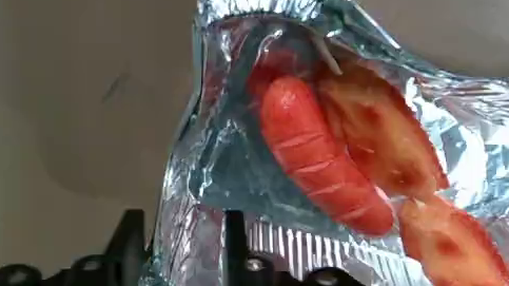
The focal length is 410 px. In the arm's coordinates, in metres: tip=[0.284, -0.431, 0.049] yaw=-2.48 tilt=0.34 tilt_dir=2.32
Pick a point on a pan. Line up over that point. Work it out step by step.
Pan: pixel (232, 147)
Spot straight below the gripper: (187, 199)
Error right in the picture ≈ 0.020 m
Error up in the picture ≈ 0.015 m
Picture right, in the arm's axes = (cos(yaw), sin(yaw)) = (cos(-2.48), sin(-2.48)) = (-0.789, -0.614)
Picture up, in the arm's axes = (-sin(yaw), cos(yaw)) = (0.614, -0.789)
Move = error right × picture right + error up × picture up = 0.020 × (-0.789, -0.614) + 0.015 × (0.614, -0.789) = (-0.007, -0.024) m
Target = tip + move = (0.284, -0.431) + (-0.007, -0.024) = (0.277, -0.455) m
Length of the move = √((-0.007)² + (-0.024)²) = 0.025 m
Lined up to begin with (within 0.02 m)? 0.025 ≥ 0.02, so no
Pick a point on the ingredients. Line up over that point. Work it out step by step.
Ingredients: pixel (343, 156)
Spot straight below the gripper: (187, 199)
Error right in the picture ≈ 0.068 m
Error up in the picture ≈ 0.011 m
Picture right, in the arm's axes = (cos(yaw), sin(yaw)) = (cos(-2.48), sin(-2.48)) = (-0.789, -0.614)
Picture up, in the arm's axes = (-sin(yaw), cos(yaw)) = (0.614, -0.789)
Move = error right × picture right + error up × picture up = 0.068 × (-0.789, -0.614) + 0.011 × (0.614, -0.789) = (-0.047, -0.050) m
Target = tip + move = (0.284, -0.431) + (-0.047, -0.050) = (0.237, -0.481) m
Length of the move = √((-0.047)² + (-0.050)²) = 0.069 m
Lined up to begin with (within 0.02 m)? 0.069 ≥ 0.02, so no
